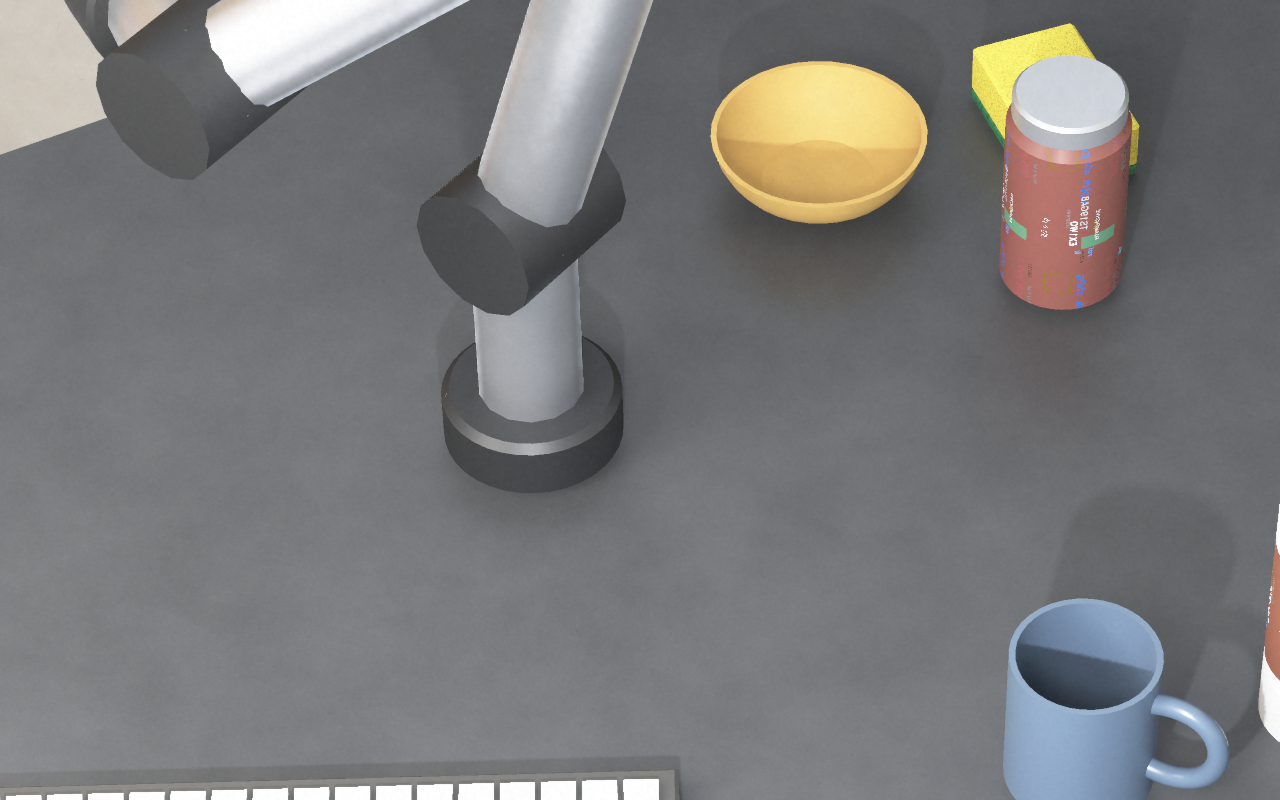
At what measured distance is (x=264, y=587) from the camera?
2.275m

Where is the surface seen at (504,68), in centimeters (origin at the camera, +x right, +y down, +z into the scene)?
(-7.3, -17.9, 253.6)

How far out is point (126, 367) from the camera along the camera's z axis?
238.3 centimetres

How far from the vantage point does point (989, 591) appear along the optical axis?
7.423 feet

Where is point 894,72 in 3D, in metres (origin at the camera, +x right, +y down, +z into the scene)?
(0.137, -0.176, 2.527)

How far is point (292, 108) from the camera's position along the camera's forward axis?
2.518 meters

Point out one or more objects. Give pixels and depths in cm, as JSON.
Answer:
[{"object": "mug", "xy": [1094, 708], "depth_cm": 220.0}]

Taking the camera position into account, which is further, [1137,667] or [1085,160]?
[1085,160]

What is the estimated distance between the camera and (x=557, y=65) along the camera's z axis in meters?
2.102

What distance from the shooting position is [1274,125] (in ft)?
8.169

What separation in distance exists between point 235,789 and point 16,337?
13.41 inches

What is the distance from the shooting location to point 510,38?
8.377 feet

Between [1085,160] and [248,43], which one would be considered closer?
[248,43]

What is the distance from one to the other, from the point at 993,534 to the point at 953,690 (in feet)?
0.337

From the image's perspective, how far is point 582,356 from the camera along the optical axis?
233.2 cm

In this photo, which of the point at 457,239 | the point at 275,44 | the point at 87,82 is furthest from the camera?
the point at 87,82

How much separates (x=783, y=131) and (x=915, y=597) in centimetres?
33.0

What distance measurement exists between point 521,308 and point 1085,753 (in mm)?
351
